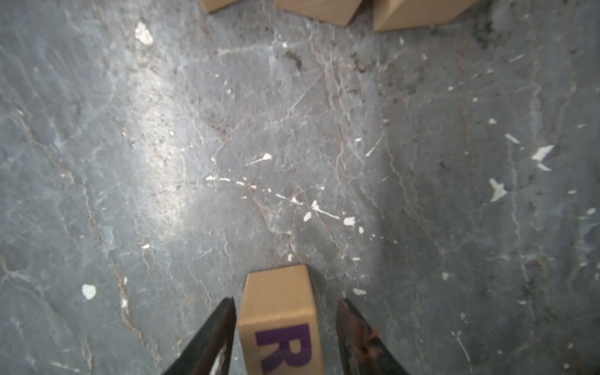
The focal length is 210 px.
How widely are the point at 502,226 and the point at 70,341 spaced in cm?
22.6

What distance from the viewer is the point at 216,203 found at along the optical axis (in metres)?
0.097

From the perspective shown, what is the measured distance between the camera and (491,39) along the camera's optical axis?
0.087 metres

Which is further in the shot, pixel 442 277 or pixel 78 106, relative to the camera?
pixel 442 277

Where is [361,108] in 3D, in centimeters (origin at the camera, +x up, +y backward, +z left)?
(3.2, -9.1, -3.1)

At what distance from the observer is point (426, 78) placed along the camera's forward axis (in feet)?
0.292

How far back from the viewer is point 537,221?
104 mm

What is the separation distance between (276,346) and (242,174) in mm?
64

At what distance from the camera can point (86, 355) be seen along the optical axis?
11.0cm

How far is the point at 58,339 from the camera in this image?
0.108m

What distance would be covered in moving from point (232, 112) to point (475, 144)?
0.109 meters

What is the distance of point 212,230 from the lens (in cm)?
9.9

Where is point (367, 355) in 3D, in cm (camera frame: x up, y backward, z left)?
(-4.7, -6.3, -2.3)

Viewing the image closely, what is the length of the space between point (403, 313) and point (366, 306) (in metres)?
0.021

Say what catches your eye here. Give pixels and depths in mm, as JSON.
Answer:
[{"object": "dark grey stone floor", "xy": [227, 146], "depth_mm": 92}]

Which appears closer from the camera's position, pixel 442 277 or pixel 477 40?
pixel 477 40

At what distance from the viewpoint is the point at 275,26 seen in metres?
0.083
